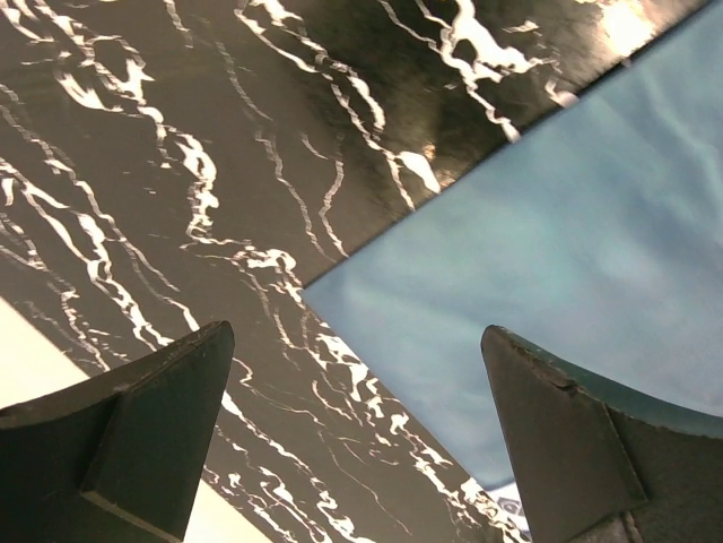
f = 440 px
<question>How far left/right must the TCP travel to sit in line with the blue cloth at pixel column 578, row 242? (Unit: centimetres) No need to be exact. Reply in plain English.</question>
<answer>About 10 cm to the right, I think.</answer>
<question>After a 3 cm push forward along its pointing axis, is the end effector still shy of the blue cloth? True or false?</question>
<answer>true</answer>
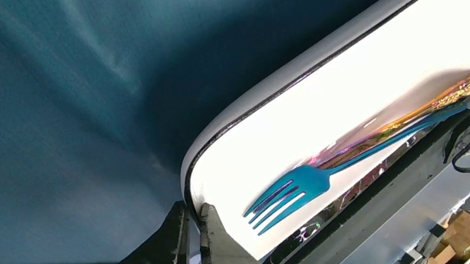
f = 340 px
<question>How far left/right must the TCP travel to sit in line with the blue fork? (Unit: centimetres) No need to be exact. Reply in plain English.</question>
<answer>About 7 cm to the right, I think.</answer>
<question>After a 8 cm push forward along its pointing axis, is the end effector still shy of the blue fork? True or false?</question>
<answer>false</answer>
